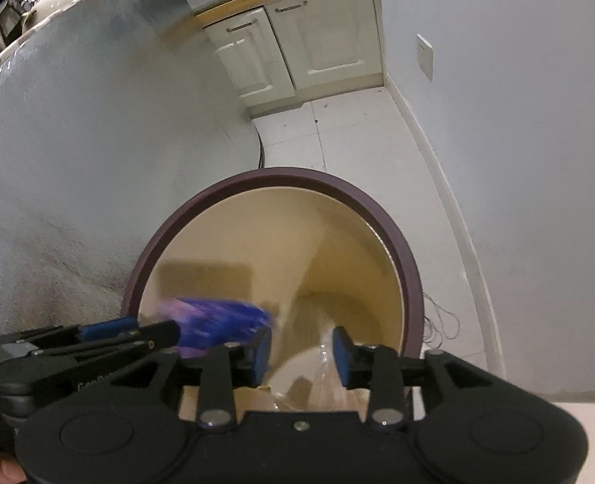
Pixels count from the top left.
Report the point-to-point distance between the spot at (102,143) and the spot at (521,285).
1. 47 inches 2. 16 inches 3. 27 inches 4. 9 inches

3

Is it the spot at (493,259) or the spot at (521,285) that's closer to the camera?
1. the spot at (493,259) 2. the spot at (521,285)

2

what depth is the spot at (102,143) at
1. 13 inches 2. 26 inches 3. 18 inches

1

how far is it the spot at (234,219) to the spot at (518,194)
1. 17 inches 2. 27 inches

1

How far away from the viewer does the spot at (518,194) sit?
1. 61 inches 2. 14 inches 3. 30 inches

2

